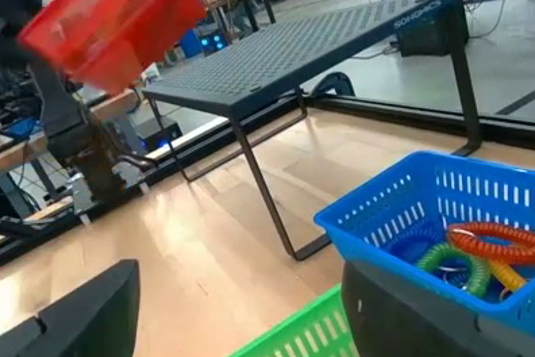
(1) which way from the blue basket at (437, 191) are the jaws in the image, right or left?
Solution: left
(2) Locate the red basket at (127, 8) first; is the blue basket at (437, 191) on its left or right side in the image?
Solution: right
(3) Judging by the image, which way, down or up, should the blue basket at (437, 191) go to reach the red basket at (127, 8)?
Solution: up
